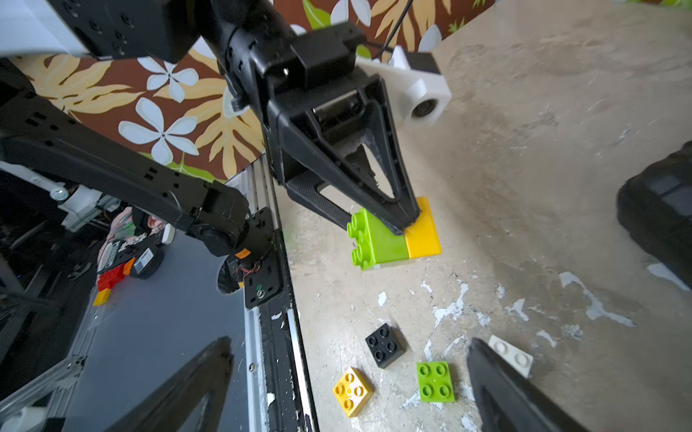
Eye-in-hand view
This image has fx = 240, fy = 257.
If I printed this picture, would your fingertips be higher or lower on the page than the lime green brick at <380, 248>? In the picture, the fingertips appear lower than the lime green brick at <380, 248>.
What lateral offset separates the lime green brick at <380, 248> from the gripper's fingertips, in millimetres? Lining my fingers up with the lime green brick at <380, 248> takes a sideways move of 18 millimetres to the right.
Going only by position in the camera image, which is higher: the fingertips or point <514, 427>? In the camera image, the fingertips appear higher than point <514, 427>.
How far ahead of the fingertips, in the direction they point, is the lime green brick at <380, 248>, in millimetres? The lime green brick at <380, 248> lies ahead of the gripper tips, along the gripper axis, by 44 millimetres.
